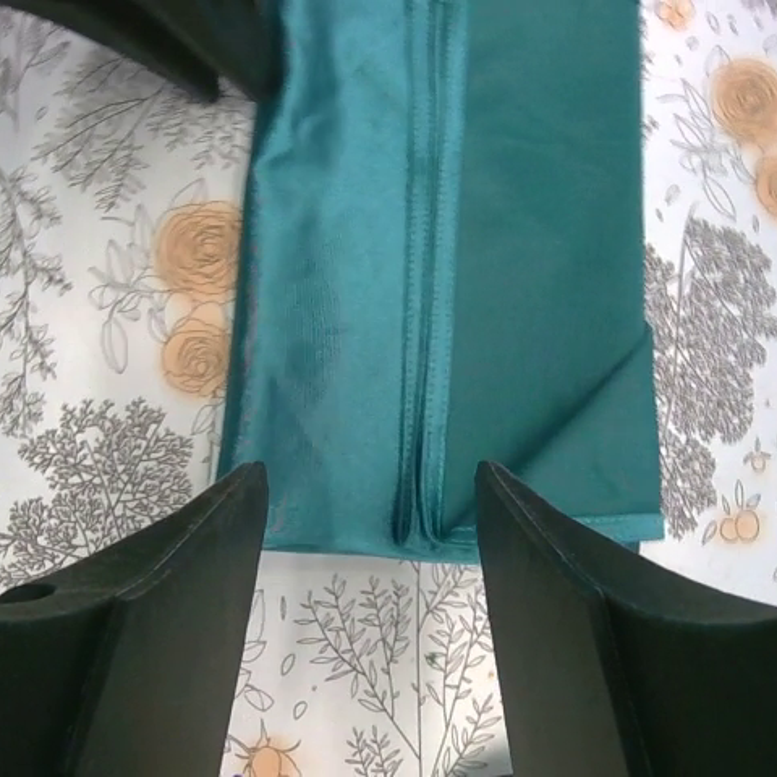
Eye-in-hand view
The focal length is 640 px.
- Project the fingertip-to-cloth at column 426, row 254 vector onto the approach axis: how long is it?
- 113 mm
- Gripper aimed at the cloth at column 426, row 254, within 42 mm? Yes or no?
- yes
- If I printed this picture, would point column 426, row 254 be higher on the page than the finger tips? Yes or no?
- yes
